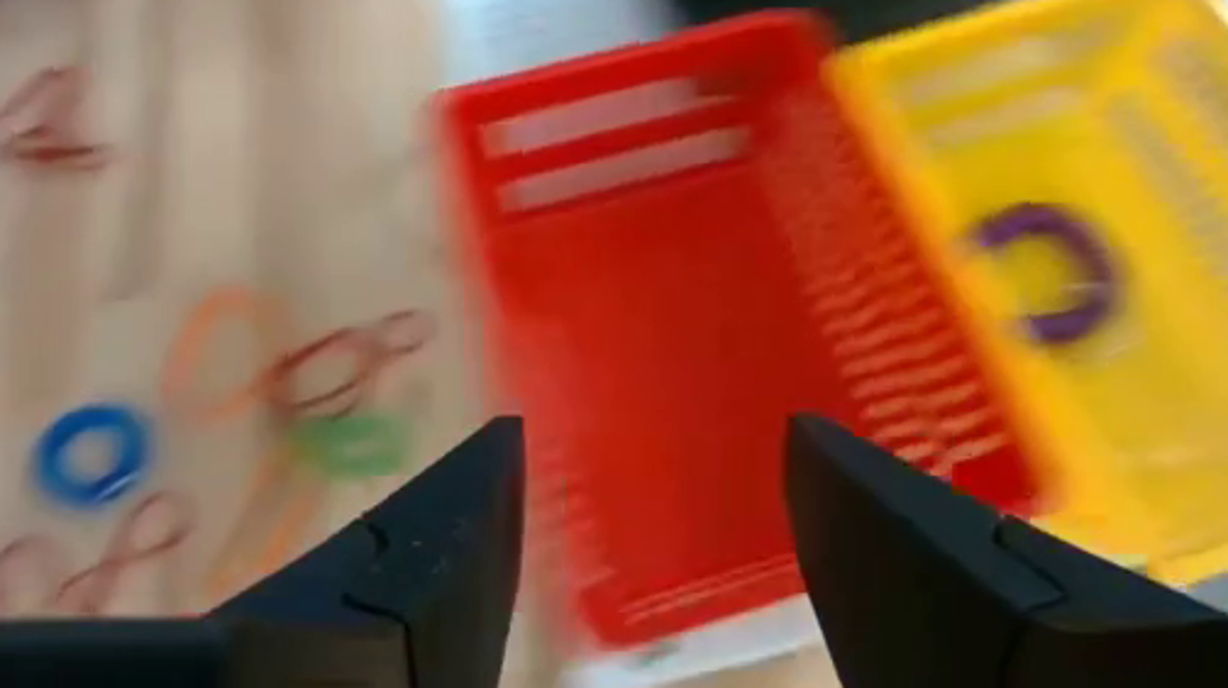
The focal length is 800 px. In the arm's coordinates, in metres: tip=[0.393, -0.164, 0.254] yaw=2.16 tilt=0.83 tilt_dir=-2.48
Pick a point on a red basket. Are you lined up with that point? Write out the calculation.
Red basket: pixel (672, 379)
Spot straight below the gripper: (666, 593)
Error right in the image: about 0.003 m
Error up in the image: about 0.063 m
Image right, in the arm's axes = (cos(yaw), sin(yaw)) = (cos(2.16), sin(2.16)) = (-0.556, 0.831)
Image up, in the arm's axes = (-sin(yaw), cos(yaw)) = (-0.831, -0.556)
Move = error right * image right + error up * image up = 0.003 * (-0.556, 0.831) + 0.063 * (-0.831, -0.556) = (-0.054, -0.033) m
Target = tip + move = (0.393, -0.164) + (-0.054, -0.033) = (0.339, -0.197) m
Length of the move = sqrt((-0.054)^2 + (-0.033)^2) = 0.063 m
Lined up (within 0.02 m)? 0.063 >= 0.02, so no
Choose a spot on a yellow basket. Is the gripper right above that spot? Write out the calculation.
Yellow basket: pixel (1187, 181)
Spot straight below the gripper: (666, 593)
Error right in the image: about 0.165 m
Error up in the image: about 0.119 m
Image right, in the arm's axes = (cos(yaw), sin(yaw)) = (cos(2.16), sin(2.16)) = (-0.556, 0.831)
Image up, in the arm's axes = (-sin(yaw), cos(yaw)) = (-0.831, -0.556)
Move = error right * image right + error up * image up = 0.165 * (-0.556, 0.831) + 0.119 * (-0.831, -0.556) = (-0.191, 0.071) m
Target = tip + move = (0.393, -0.164) + (-0.191, 0.071) = (0.202, -0.093) m
Length of the move = sqrt((-0.191)^2 + 0.071^2) = 0.204 m
Lined up (within 0.02 m)? 0.204 >= 0.02, so no
